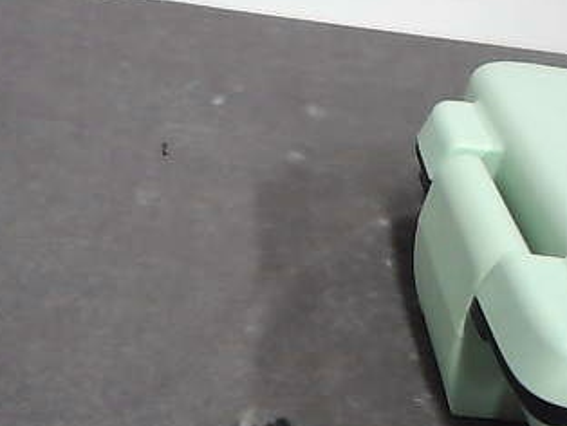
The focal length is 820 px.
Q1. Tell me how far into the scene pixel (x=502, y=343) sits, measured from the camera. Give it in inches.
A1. The depth is 9.8 inches.

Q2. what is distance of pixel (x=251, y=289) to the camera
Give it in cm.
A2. Pixel (x=251, y=289) sits about 35.9 centimeters away.

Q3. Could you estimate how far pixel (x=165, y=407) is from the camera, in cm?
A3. Roughly 28.9 centimeters from the viewpoint.

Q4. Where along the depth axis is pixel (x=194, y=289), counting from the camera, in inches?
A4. It's roughly 13.9 inches from the lens.

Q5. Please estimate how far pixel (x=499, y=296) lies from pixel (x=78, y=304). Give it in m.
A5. About 0.169 meters apart.

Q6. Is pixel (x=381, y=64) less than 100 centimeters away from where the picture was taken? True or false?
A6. true

